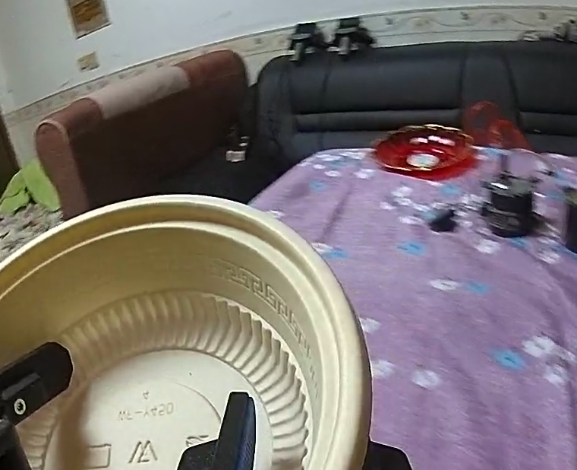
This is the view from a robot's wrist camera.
- the spot at 526,341 z-depth: 34.1cm.
- range delta the spot at 507,84 minus the spot at 504,430: 108.7cm.
- foreground pick, the spot at 225,350 vs the spot at 64,197: The spot at 225,350.
- the spot at 50,195 distance to camera: 238.9cm.
- the spot at 152,444 range from camera: 13.6cm.
- straight-line distance the spot at 507,84 to the spot at 152,444: 155.0cm.
